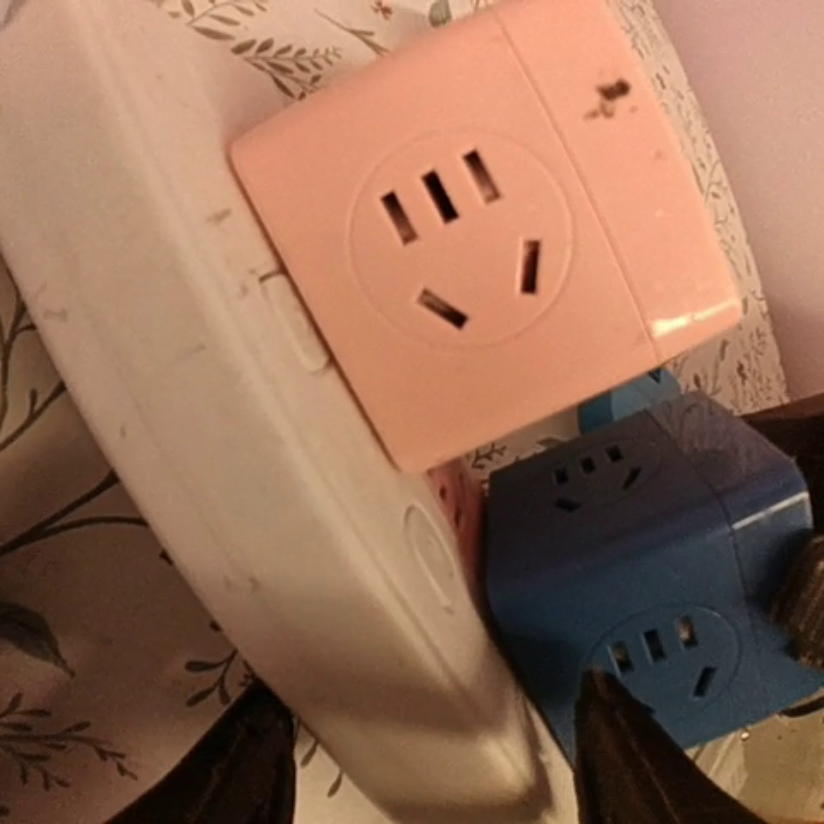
### If an object at the centre and the white socket strip were listed from left to right, would the white socket strip be listed after or before the centre object?
before

### Drawing a vertical divider line midway between the pink cube @ (474, 224) and the white socket strip, which side of it is the pink cube @ (474, 224) on, right or left?
right

### If this photo were flipped upside down, would the pink cube @ (474, 224) appear below the white socket strip?
yes

